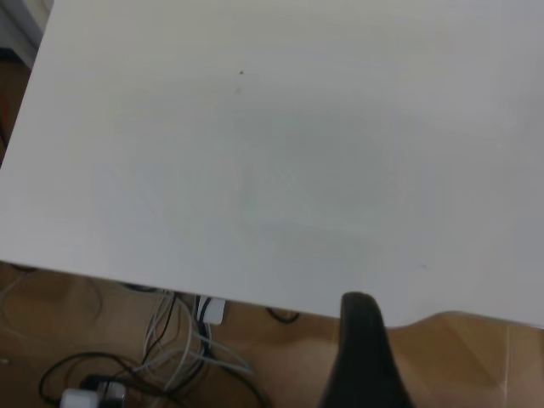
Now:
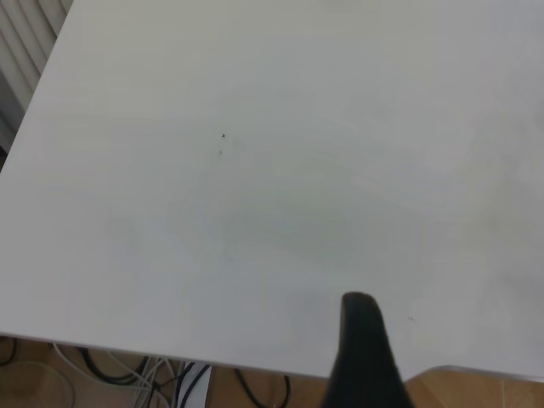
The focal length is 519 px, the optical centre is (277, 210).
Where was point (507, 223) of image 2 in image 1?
[526, 171]
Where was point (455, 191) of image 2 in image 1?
[476, 136]
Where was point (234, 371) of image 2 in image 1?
hidden
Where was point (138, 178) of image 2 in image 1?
[154, 116]
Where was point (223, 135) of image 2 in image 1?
[240, 71]
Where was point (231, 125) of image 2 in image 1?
[248, 60]
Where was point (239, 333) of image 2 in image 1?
[253, 274]
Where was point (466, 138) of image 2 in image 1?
[493, 79]
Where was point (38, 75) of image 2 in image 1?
out of view
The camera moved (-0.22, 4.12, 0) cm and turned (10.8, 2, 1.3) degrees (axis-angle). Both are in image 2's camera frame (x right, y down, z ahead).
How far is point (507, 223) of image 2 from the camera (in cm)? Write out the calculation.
Same point in image 1: (526, 171)
Lens distortion: small
Corrected for the turn = (526, 171) rotated by (-10.8, -2, -1.3) degrees = (505, 264)
Disparity in y = 264 - 223 = 41 px
Pixels from centre = 264 - 210 = 54 px
Depth = (focal length * move down - pixels from centre * move ahead) / disparity = (519 * 4.12 - 54 * 0) / 41 = (2138.28 - 0) / 41 = 2138.28 / 41 = 52.2 cm
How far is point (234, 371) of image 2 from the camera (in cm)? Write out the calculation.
Same point in image 1: hidden, so can't triangulate
Estimated depth ~ 124.8 cm
